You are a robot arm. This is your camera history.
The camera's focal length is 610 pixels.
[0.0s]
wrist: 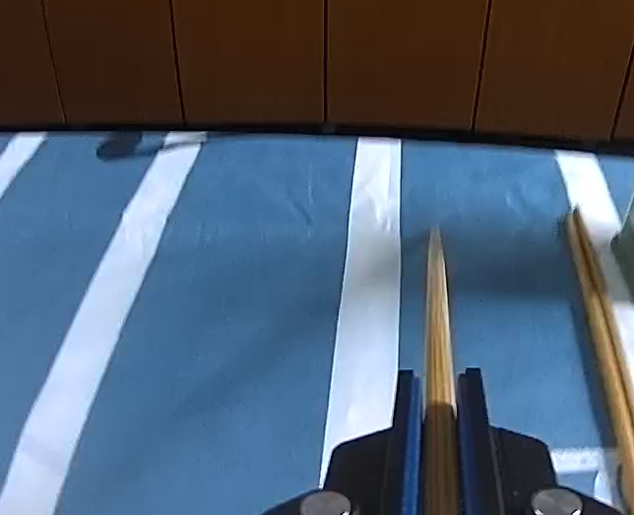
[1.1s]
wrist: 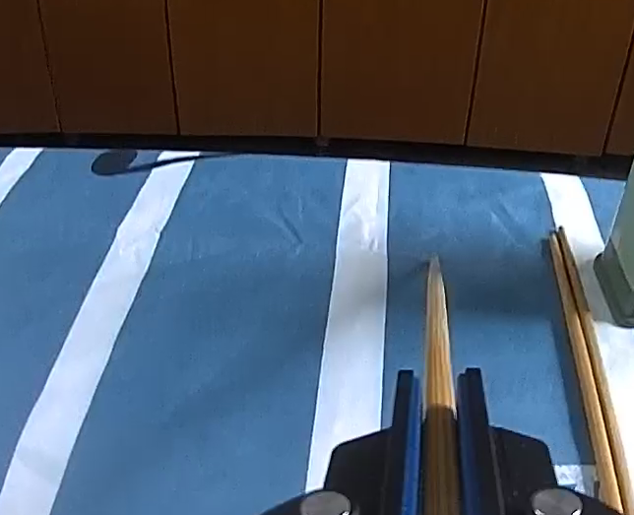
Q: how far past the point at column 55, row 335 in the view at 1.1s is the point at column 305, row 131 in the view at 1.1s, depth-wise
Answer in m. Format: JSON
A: {"estimate_m": 1.27}
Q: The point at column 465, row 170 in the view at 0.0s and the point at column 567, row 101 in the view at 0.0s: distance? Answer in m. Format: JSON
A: {"estimate_m": 1.23}
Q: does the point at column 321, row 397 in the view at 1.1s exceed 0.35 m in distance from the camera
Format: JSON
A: {"estimate": false}
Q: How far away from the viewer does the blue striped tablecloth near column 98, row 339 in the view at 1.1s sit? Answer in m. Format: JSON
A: {"estimate_m": 0.29}
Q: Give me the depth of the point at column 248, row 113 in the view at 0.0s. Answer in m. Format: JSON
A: {"estimate_m": 1.56}
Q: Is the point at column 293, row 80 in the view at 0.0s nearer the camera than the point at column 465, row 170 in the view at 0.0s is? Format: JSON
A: {"estimate": false}
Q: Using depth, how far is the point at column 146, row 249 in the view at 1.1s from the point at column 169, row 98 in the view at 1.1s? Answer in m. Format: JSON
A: {"estimate_m": 1.30}
